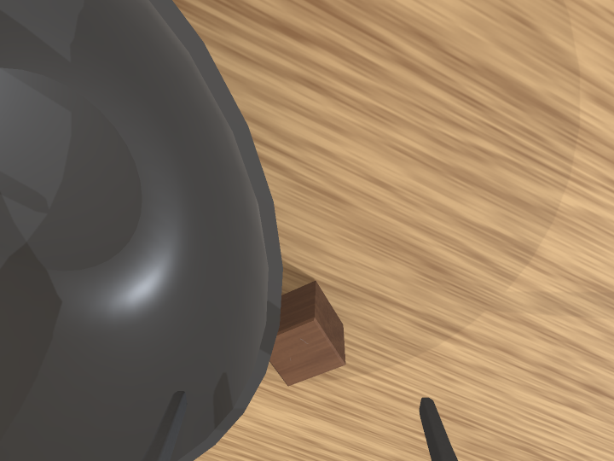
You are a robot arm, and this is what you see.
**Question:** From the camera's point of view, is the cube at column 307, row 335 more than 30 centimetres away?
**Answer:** no

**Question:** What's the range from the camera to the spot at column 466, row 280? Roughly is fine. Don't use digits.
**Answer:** fifteen centimetres

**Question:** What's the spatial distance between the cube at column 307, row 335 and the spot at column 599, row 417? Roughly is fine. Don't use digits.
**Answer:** fourteen centimetres

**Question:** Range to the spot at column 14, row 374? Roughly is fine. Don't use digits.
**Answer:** fifteen centimetres

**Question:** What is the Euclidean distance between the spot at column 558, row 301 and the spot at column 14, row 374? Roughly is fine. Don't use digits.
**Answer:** twenty centimetres

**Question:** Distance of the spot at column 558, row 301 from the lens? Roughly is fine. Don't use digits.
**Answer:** fifteen centimetres

